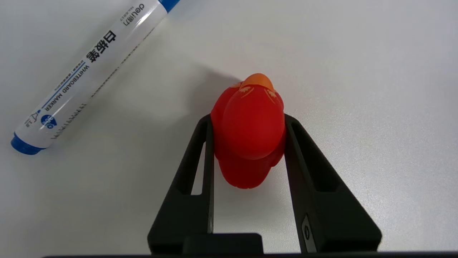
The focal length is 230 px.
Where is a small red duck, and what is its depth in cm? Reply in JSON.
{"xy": [248, 132], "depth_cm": 9.3}
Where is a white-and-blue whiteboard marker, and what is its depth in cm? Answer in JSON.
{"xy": [89, 68], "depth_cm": 11.7}
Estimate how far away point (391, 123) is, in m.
0.14
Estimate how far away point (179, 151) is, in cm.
13.3
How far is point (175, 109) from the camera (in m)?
0.13
